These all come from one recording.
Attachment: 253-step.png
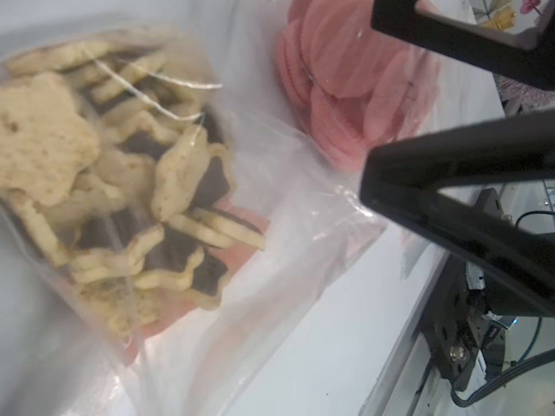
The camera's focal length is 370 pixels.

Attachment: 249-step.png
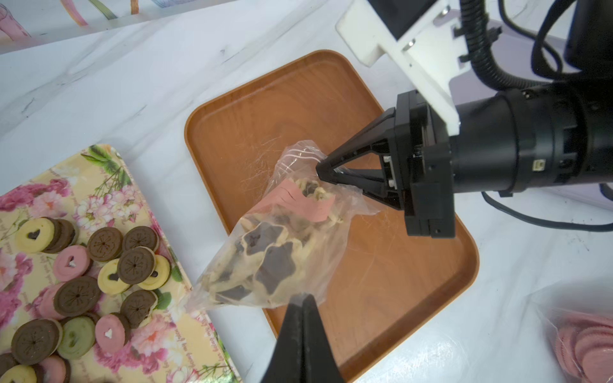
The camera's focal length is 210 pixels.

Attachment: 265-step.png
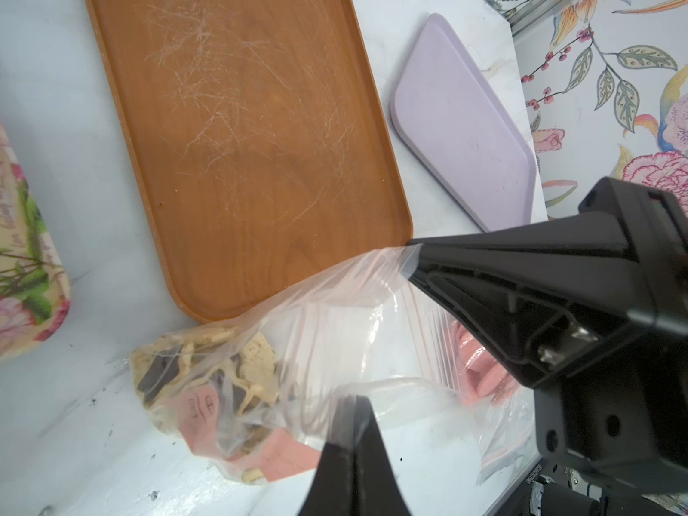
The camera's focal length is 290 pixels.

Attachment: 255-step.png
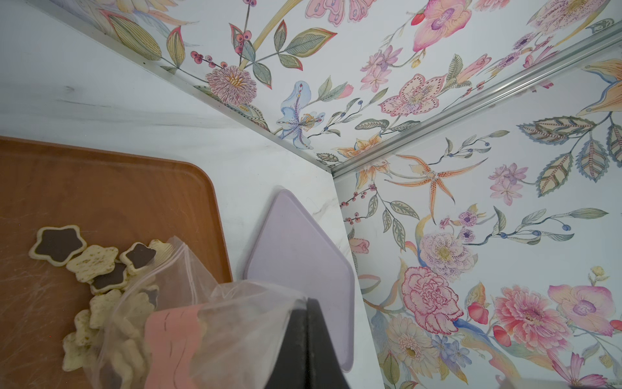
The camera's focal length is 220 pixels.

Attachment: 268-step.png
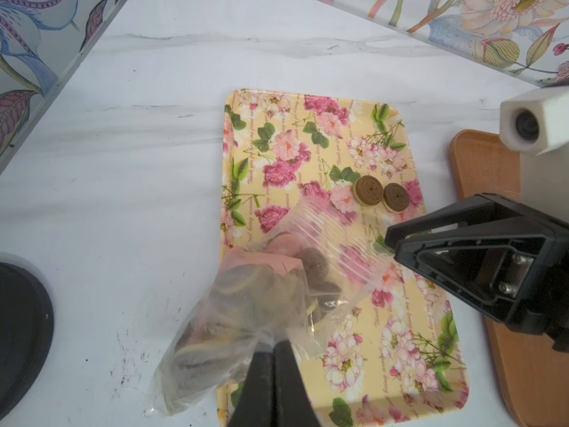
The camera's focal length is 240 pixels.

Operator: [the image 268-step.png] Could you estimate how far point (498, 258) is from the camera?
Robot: 6.0 inches
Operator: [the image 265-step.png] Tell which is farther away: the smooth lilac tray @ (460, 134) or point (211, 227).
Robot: the smooth lilac tray @ (460, 134)
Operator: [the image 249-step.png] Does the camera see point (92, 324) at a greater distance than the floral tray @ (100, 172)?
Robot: no
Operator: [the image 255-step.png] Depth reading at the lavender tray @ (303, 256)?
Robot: 17.0 inches
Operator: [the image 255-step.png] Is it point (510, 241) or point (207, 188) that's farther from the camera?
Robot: point (510, 241)
